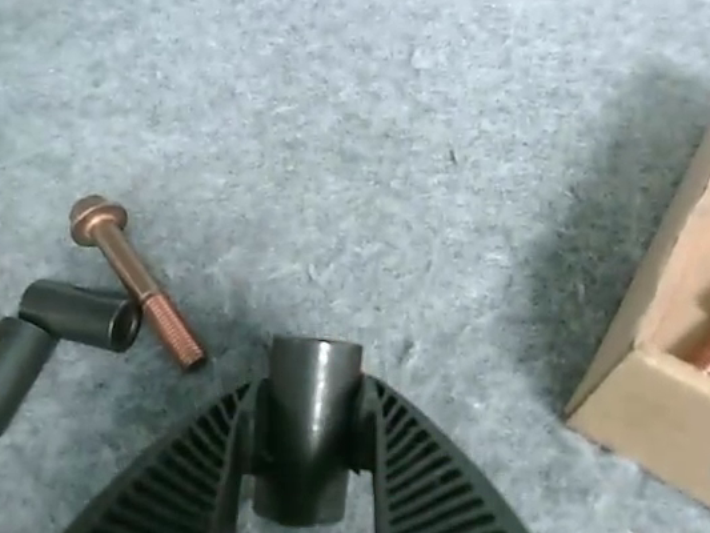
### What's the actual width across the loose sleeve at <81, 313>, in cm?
1.7 cm

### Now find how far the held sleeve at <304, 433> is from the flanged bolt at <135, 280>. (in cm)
10.6 cm

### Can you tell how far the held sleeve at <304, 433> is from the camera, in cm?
11.9 cm

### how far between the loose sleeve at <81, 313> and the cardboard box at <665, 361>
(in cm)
16.2 cm

